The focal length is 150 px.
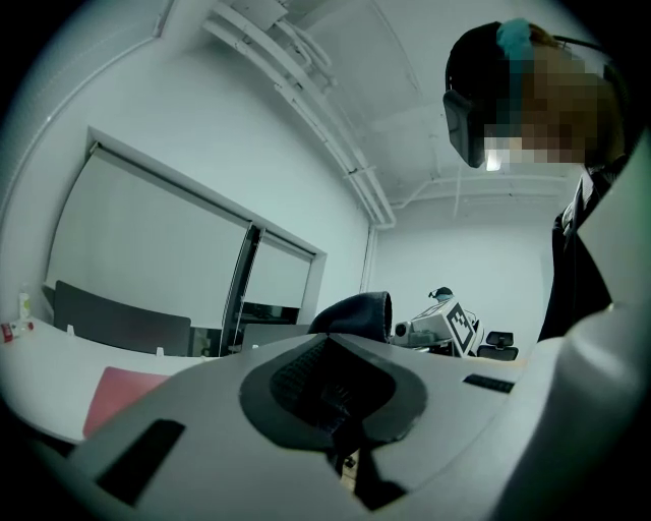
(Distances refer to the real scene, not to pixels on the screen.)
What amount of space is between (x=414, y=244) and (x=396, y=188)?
0.963 metres

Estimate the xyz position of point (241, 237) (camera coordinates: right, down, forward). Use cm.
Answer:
(-60.8, -16.3, 102.5)

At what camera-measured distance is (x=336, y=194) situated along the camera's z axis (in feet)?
5.602

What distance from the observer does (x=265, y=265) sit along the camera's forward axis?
1.218 m

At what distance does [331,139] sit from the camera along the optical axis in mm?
1285

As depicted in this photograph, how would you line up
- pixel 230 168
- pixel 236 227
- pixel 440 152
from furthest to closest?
pixel 440 152 > pixel 236 227 > pixel 230 168

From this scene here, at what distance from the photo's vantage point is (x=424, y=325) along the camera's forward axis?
174mm

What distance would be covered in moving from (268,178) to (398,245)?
193.3 cm

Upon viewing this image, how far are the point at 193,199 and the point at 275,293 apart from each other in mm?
934

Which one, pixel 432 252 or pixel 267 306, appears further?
pixel 432 252

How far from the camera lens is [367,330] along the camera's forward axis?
10.5cm

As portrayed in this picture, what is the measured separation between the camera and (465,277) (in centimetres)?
158.7

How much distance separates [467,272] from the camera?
1587mm

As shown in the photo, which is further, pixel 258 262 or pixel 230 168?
pixel 258 262

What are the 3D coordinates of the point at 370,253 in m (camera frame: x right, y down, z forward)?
(0.671, -0.092, 2.229)

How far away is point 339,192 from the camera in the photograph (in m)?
1.758

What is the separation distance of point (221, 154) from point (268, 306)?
3.962ft

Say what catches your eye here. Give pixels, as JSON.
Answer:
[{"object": "cloth", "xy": [355, 309]}]
